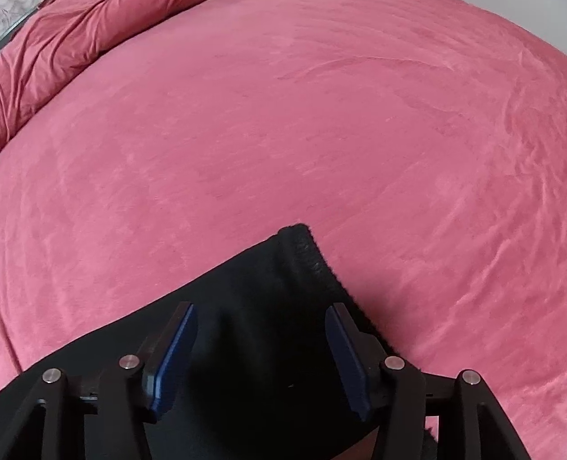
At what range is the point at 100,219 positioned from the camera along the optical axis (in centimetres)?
23.4

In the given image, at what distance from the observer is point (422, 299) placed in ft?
0.514

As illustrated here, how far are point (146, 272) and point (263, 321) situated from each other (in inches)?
4.36

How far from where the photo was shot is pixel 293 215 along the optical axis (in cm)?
19.9

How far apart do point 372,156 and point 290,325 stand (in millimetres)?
149

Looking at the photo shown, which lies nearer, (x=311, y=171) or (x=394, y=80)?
(x=311, y=171)

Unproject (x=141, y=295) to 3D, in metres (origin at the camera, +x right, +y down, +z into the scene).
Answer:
(-0.108, 0.051, 0.188)

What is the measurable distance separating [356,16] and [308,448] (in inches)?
22.05

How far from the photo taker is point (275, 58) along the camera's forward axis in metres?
0.313

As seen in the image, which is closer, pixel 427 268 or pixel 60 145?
pixel 427 268

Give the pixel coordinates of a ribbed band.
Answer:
[310,254]

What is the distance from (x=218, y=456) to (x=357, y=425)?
8.0 cm

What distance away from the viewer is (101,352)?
14.5 cm

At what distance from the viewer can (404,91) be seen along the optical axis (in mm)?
246

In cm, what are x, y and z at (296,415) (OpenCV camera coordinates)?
(0.9, 9.9, 12.4)

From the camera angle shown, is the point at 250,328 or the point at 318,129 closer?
the point at 250,328

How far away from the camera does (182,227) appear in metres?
0.210

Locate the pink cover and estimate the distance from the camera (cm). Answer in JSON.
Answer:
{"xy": [263, 124], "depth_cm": 25.0}

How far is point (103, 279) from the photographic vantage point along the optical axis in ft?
0.658
